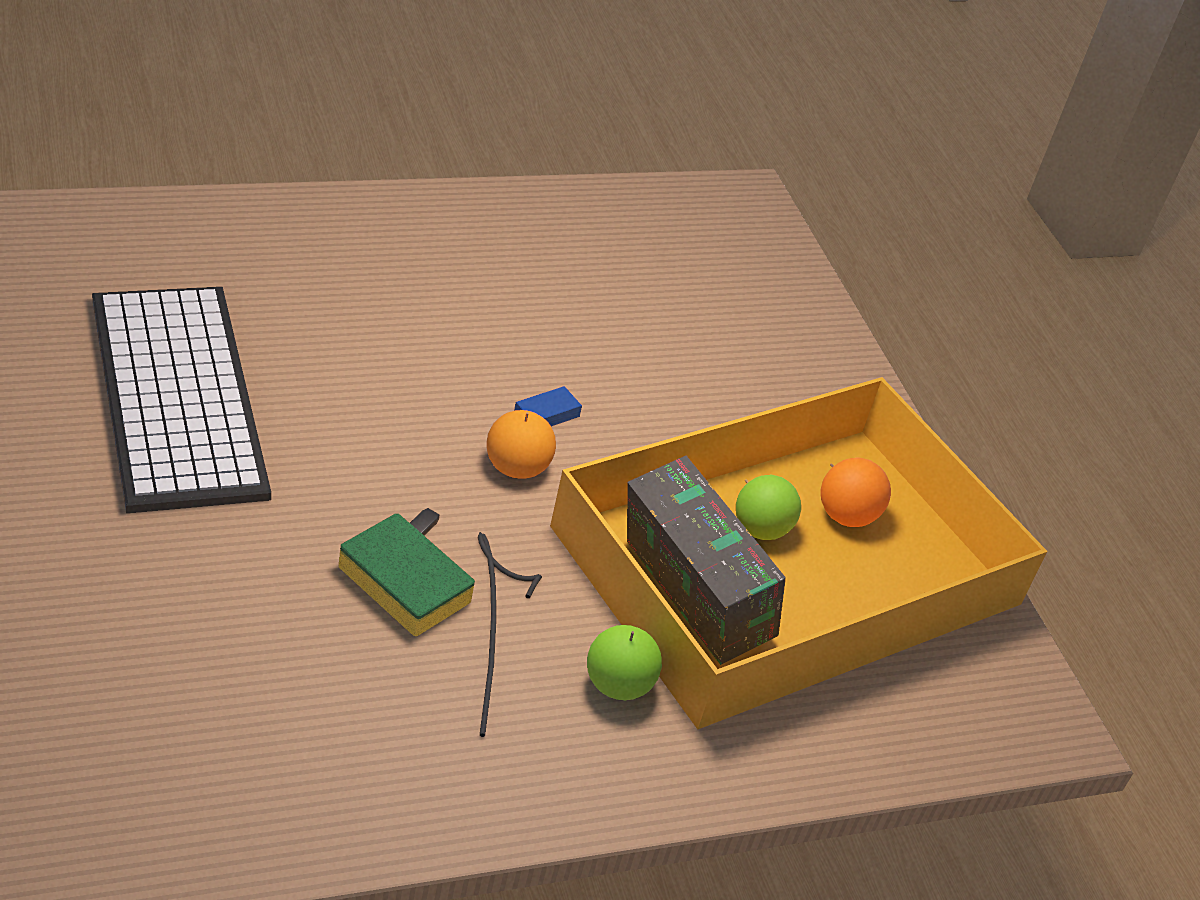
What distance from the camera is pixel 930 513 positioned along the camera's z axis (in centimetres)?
179.1

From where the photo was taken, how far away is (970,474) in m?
1.73

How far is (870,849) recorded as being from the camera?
224.8 cm

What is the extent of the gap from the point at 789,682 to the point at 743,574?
4.22 inches

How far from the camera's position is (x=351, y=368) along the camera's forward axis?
5.916 feet

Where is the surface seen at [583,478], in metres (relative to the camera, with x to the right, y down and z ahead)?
(-0.015, 0.026, 1.659)

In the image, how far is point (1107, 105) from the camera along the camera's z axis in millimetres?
3147

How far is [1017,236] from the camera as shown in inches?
130.64

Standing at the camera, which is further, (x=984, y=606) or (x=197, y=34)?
(x=197, y=34)

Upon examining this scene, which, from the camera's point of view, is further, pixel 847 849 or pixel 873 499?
pixel 847 849

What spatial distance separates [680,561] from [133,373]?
0.57 meters

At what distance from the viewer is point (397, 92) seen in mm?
3310

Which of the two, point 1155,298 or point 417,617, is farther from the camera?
point 1155,298

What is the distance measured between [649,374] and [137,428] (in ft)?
1.74

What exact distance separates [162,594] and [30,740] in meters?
0.18

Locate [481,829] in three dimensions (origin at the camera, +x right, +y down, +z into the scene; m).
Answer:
(-0.095, 0.303, 1.430)

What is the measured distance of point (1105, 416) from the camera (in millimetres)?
2971
